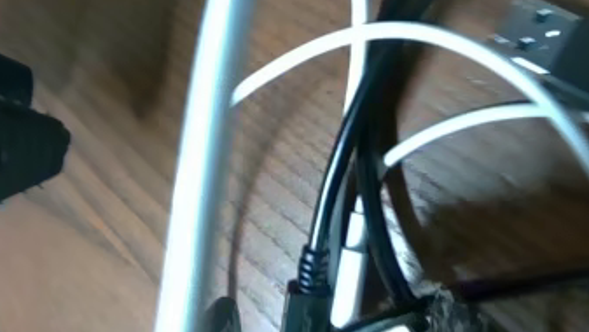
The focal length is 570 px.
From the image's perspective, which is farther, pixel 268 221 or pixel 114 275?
pixel 114 275

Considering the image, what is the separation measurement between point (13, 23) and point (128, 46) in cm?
6.0

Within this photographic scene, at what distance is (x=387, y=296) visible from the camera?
0.13 metres

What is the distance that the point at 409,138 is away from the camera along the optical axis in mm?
122

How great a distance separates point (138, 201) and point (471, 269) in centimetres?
9.8

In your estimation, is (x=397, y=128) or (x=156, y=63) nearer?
(x=397, y=128)

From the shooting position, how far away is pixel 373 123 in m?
0.13

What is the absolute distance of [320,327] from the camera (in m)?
0.13

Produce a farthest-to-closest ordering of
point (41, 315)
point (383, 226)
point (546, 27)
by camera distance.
point (41, 315) → point (383, 226) → point (546, 27)

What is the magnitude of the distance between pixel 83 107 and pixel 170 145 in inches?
1.56

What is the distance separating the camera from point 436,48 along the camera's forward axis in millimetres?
120

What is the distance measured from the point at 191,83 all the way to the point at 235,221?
0.04 m

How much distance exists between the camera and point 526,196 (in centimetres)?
11.0

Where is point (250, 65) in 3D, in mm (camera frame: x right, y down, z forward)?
(-11, -26, 146)

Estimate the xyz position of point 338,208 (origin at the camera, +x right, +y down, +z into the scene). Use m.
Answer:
(0.010, 0.009, 0.126)

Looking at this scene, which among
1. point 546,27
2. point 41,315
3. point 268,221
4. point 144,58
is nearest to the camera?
point 546,27

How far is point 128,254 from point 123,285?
10 millimetres

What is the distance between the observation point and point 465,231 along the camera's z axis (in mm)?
117

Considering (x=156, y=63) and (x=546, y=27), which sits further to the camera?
(x=156, y=63)

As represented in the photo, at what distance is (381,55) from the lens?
0.396ft

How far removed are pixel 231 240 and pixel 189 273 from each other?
0.09m

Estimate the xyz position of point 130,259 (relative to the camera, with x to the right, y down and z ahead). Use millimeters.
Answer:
(-49, 28, 172)

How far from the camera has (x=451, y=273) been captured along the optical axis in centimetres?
11.9
